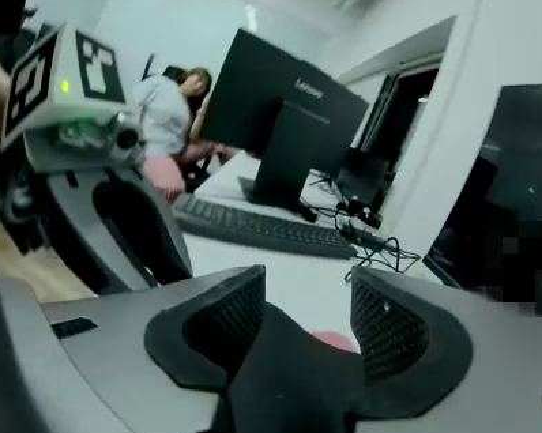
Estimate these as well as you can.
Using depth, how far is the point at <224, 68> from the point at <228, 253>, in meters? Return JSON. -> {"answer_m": 0.461}
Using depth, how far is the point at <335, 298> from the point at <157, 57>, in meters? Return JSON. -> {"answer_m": 3.348}
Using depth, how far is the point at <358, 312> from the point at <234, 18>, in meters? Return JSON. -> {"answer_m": 3.197}
